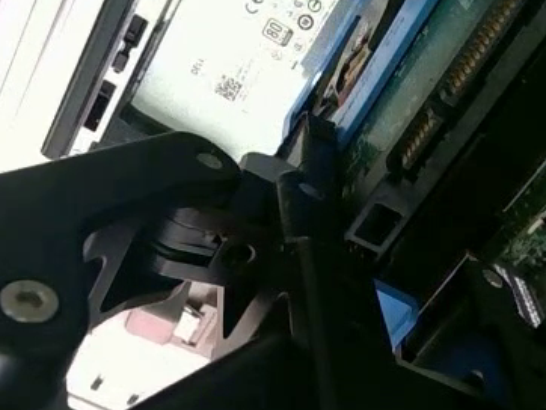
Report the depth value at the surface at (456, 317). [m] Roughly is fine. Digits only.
0.12

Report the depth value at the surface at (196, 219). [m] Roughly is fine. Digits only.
0.11

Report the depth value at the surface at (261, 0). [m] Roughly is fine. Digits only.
0.26

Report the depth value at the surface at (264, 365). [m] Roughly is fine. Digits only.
0.08

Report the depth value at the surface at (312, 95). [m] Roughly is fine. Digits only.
0.21

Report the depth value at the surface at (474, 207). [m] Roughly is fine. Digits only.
0.12

